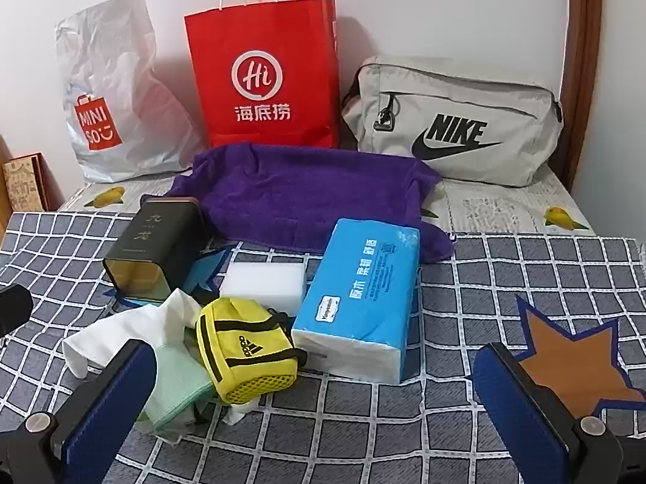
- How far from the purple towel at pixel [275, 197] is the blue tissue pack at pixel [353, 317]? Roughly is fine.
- 29cm
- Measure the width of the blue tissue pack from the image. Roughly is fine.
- 9cm
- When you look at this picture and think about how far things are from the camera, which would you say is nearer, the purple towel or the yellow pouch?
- The yellow pouch
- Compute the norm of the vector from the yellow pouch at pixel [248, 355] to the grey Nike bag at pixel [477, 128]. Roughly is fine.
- 46cm
